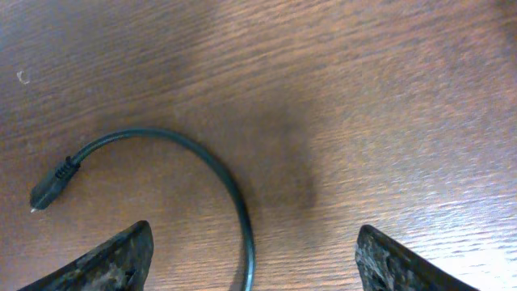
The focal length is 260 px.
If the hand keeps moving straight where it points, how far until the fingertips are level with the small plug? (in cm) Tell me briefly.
Approximately 6.7cm.
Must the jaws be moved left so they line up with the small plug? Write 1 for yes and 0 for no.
1
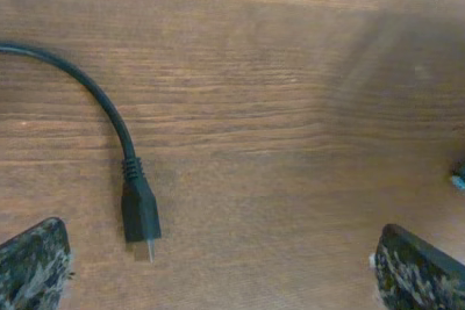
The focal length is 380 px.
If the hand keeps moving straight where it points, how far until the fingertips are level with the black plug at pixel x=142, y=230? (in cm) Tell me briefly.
Approximately 7.7cm.
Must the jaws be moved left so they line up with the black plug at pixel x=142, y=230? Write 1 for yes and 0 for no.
1
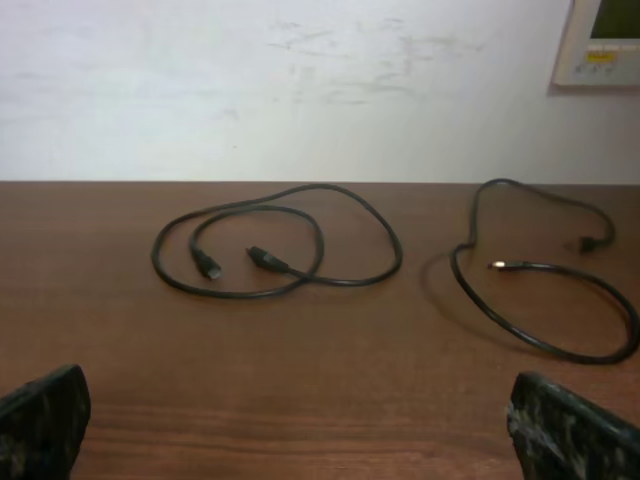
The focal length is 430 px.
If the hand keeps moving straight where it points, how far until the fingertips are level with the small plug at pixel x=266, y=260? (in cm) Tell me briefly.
Approximately 31.3cm.
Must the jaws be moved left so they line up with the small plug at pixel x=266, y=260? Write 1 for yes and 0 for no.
1
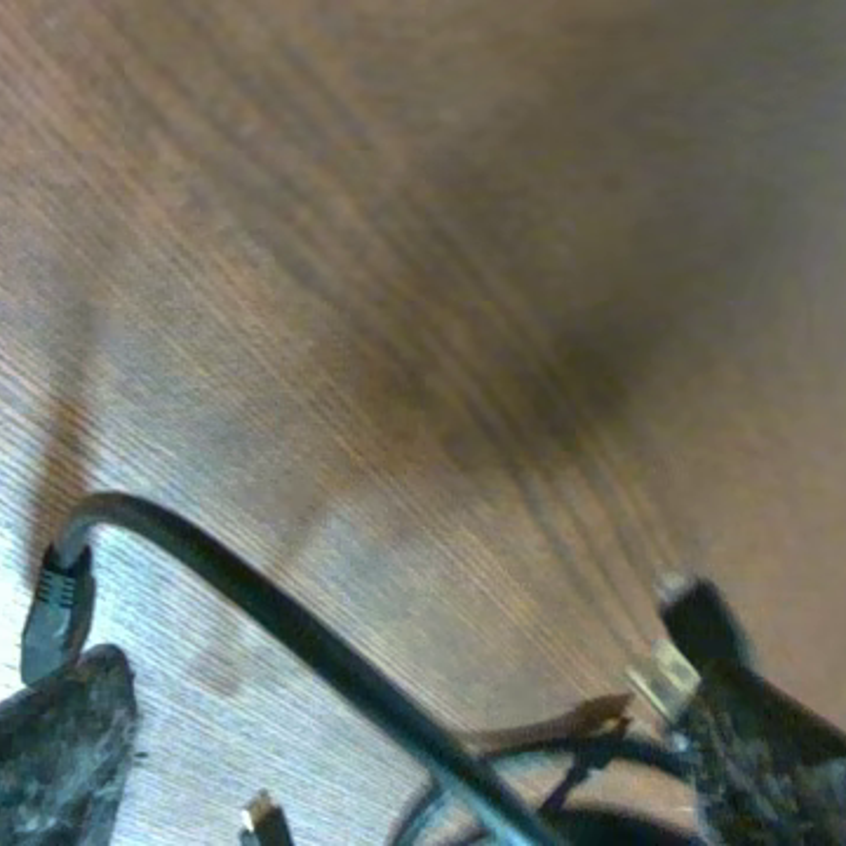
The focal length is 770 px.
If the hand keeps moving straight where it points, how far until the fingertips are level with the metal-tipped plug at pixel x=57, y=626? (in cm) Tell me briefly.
Approximately 7.5cm.
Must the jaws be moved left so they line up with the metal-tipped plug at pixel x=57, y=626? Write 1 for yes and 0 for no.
1
